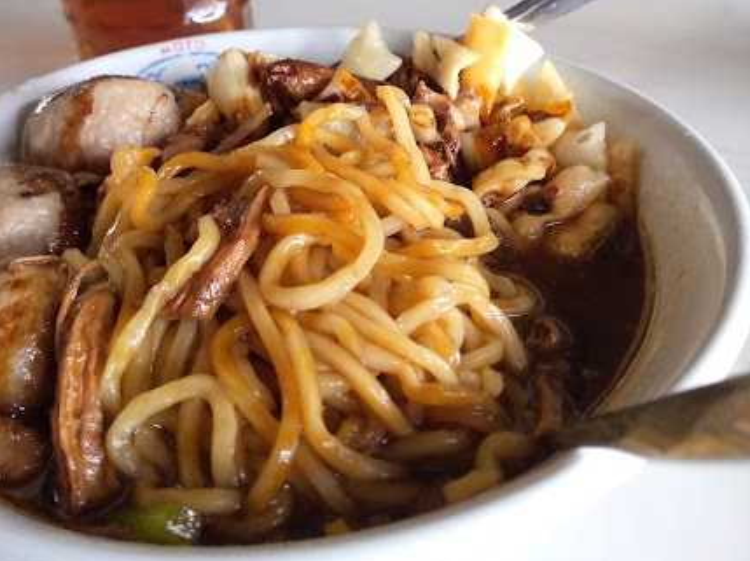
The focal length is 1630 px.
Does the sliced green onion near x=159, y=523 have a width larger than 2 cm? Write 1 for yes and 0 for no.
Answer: 0
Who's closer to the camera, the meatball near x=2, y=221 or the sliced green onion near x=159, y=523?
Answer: The sliced green onion is closer to the camera.
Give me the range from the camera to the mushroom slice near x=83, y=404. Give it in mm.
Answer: Depth: 317 mm.
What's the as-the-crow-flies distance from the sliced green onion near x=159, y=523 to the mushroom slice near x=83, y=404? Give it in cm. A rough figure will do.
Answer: Roughly 3 cm in a straight line.
